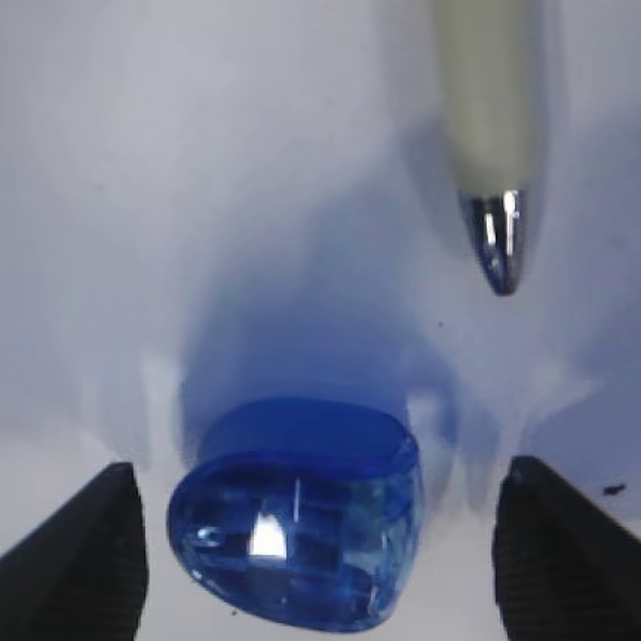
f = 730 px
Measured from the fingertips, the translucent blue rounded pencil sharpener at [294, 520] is 0.4 inches away.
